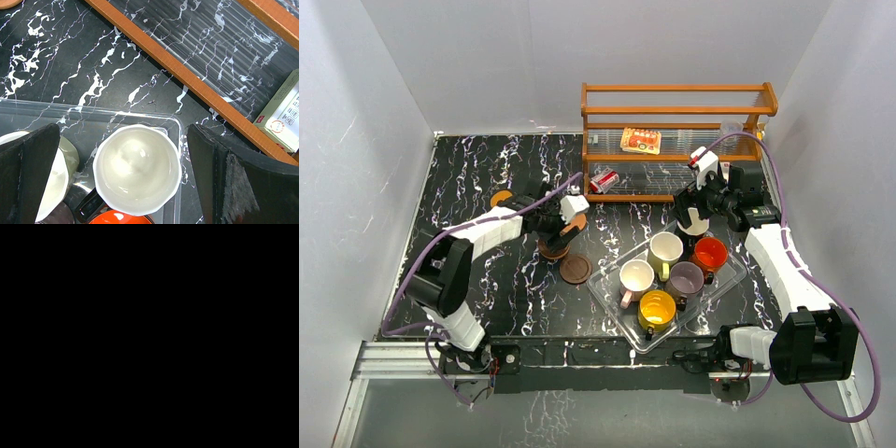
Input: What forward distance along the gripper's axis separates the fingertips from the small box at <290, 109>?
Output: 9.5 centimeters
Input: What side-to-side motion aligns the claw with the small box at <290, 109>?
Output: 22.2 centimeters to the right
